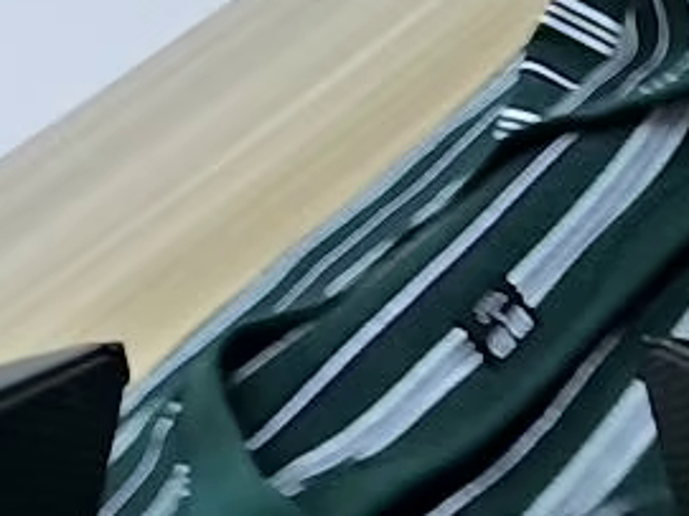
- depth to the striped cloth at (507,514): 6 inches.
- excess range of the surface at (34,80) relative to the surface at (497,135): 17 inches.
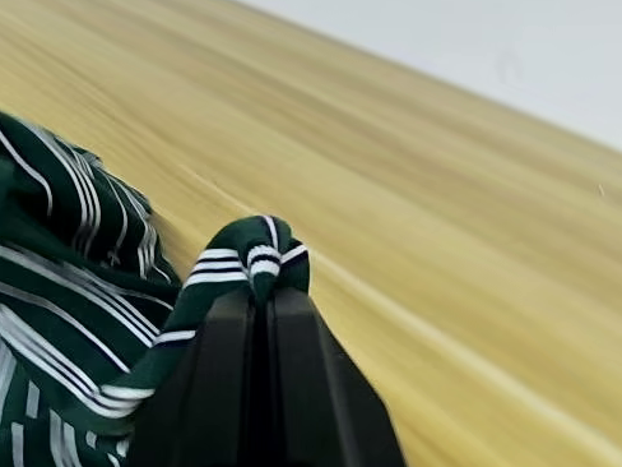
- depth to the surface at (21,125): 6 inches.
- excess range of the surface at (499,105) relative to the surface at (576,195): 5 inches.
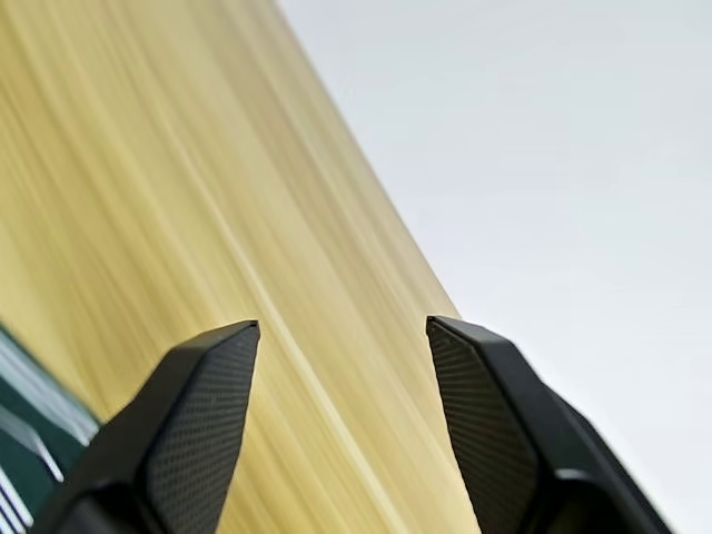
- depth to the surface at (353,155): 20 inches.
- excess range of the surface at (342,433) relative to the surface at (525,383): 8 inches.
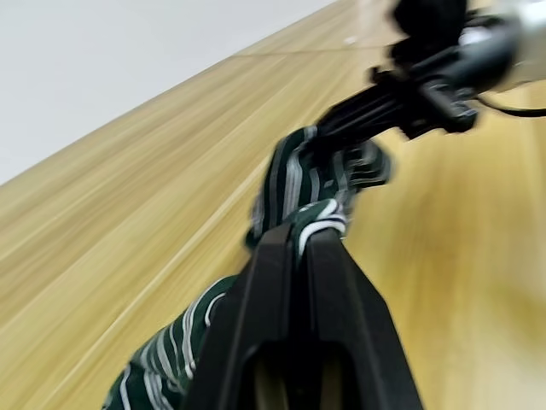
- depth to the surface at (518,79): 8 inches.
